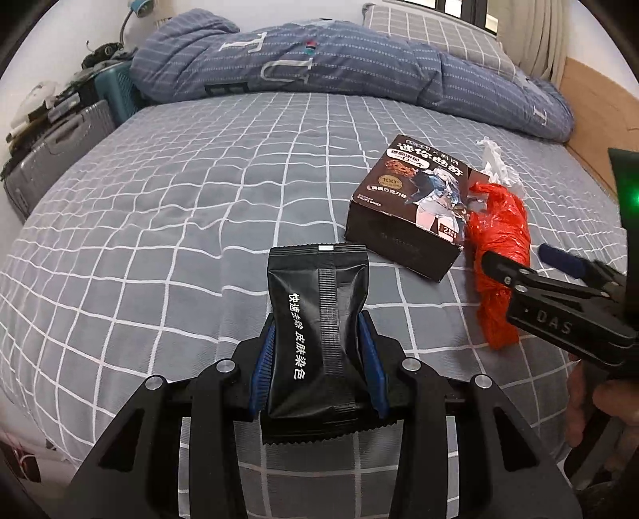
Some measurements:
The red bag at (x=499, y=223) lies at roughly 0.160 meters from the camera.
The grey checked bed at (x=159, y=223) lies at roughly 0.209 meters from the camera.
The folded blue duvet at (x=319, y=60) lies at roughly 0.510 meters from the camera.
